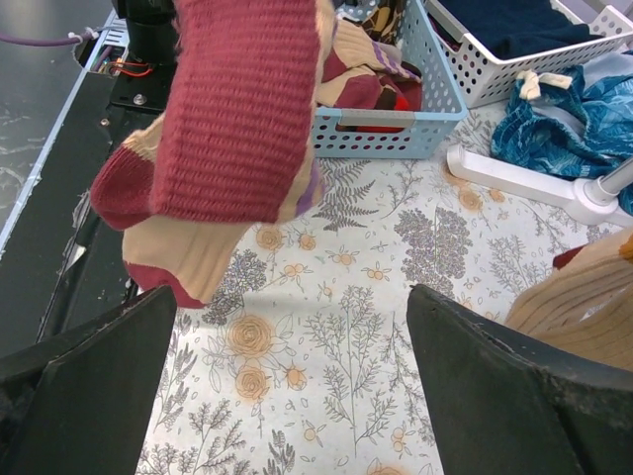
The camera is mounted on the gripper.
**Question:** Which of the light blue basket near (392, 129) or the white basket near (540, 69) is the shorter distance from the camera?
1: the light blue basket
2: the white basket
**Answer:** 1

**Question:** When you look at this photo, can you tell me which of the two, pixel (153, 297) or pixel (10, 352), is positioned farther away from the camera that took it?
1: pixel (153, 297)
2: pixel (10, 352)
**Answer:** 2

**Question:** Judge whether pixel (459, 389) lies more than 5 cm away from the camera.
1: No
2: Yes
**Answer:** 2

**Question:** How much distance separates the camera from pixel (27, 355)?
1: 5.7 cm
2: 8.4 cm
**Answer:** 2

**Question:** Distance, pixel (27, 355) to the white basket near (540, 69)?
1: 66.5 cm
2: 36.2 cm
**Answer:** 1

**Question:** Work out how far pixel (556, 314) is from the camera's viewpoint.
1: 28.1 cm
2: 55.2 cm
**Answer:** 1

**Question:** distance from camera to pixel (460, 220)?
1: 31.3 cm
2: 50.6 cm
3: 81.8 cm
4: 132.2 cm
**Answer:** 2

